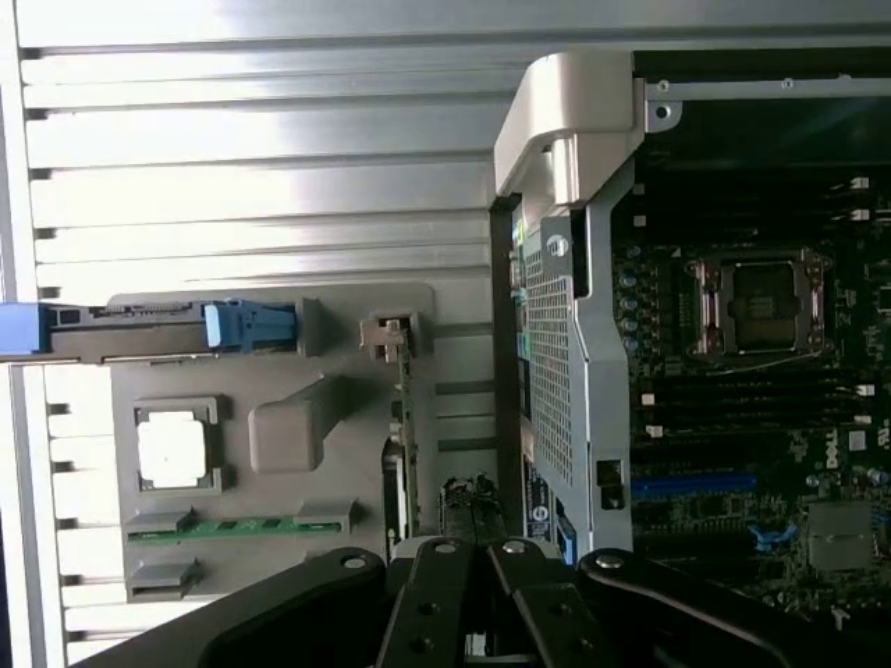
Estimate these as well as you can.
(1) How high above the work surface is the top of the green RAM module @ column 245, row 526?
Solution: Its top is 0.031 metres up.
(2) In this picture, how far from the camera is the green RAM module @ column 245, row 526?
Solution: That's 0.356 metres.
